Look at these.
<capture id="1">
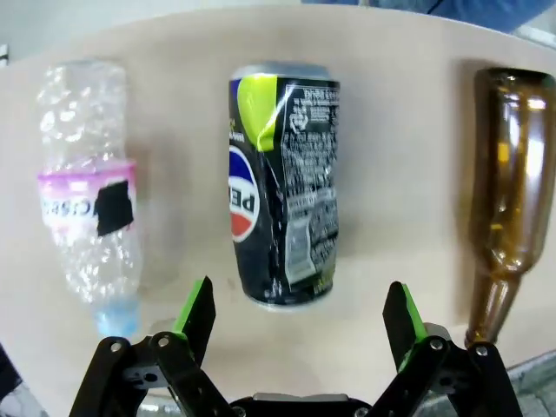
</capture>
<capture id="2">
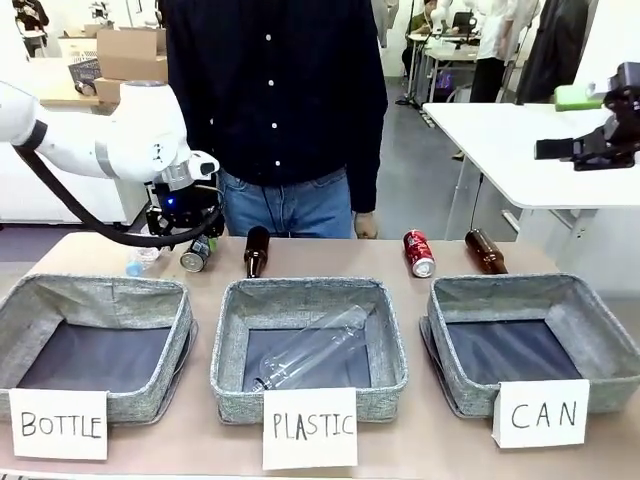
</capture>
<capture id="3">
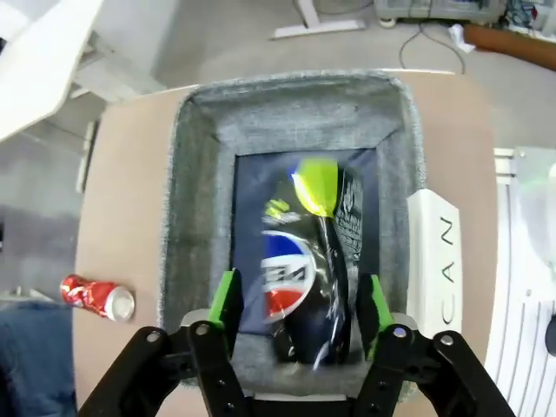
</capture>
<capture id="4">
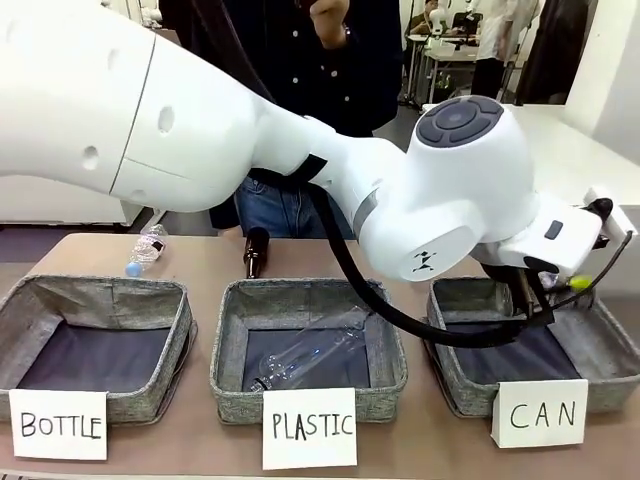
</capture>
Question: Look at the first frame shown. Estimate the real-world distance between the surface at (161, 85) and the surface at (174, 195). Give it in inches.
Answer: around 2.7 inches

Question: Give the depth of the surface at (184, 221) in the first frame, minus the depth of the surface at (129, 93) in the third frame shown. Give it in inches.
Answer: -56.1 inches

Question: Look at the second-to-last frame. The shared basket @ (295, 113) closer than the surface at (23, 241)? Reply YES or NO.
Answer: YES

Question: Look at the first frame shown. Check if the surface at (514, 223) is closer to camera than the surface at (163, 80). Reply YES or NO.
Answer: YES

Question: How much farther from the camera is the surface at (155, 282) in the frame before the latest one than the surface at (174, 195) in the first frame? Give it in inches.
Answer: 8.1 inches

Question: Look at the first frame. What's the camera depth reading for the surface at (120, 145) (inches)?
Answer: around 6.2 inches

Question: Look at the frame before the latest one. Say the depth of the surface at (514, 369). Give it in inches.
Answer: around 13.6 inches

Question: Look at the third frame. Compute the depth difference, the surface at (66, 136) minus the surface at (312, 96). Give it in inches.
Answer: around 52.0 inches

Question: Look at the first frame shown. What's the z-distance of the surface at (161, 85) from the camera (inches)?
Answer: around 6.5 inches

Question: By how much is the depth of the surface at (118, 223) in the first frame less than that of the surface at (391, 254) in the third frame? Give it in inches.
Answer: 5.5 inches

